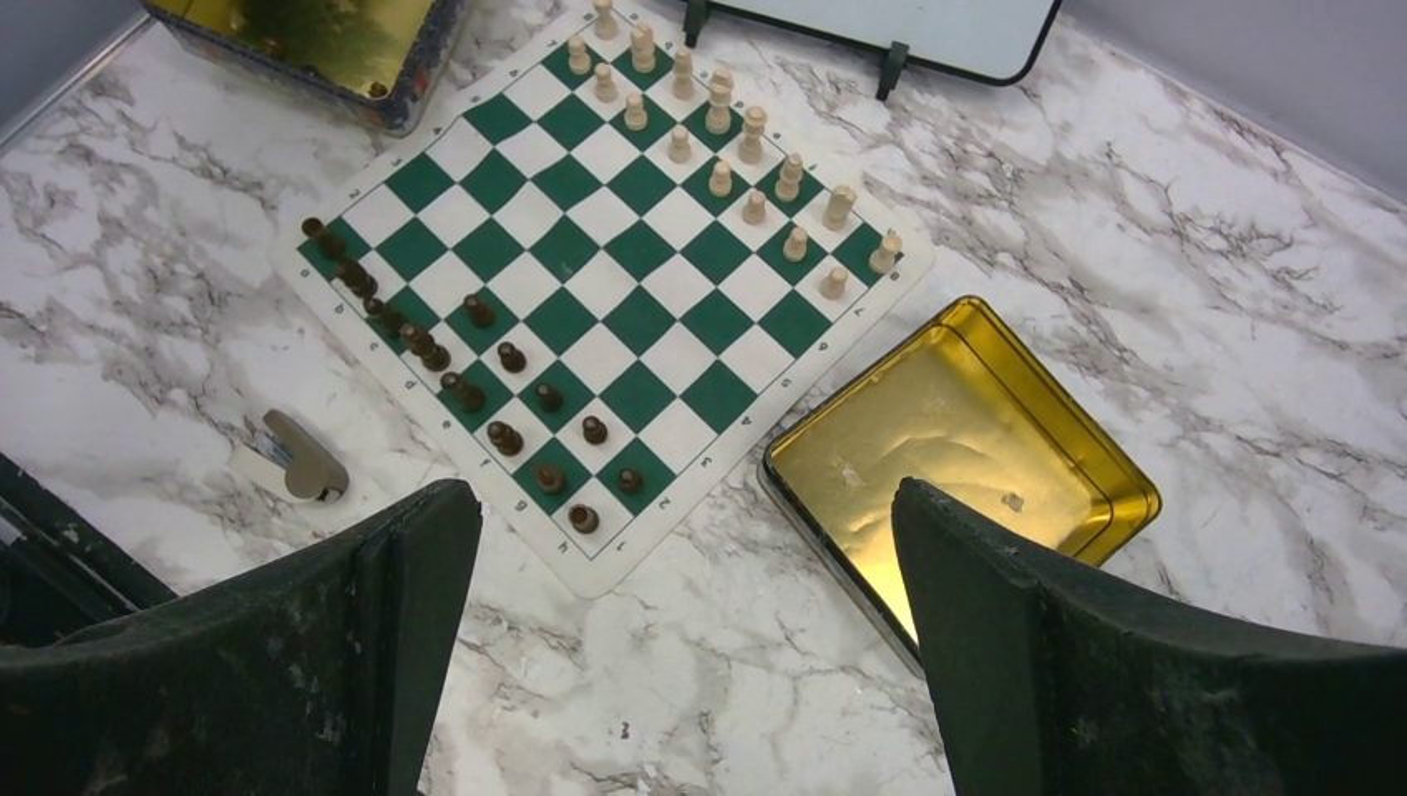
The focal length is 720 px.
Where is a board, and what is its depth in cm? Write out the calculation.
Position in the image: (530, 206)
Edges: (426, 430), (741, 116)
Span in pixels = √((741 - 426)² + (430 - 116)²) = 445 px
Real span ≈ 31.4 cm
Distance from the camera = focal length · real span / span in pixels = 720 · 31.4 / 445 = 50.8 cm
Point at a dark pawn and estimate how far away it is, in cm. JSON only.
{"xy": [467, 390], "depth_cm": 45.1}
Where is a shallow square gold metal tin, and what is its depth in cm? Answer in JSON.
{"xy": [954, 415], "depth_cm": 47.2}
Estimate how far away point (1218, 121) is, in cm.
54.6
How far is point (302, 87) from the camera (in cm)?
49.6
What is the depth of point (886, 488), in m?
0.457
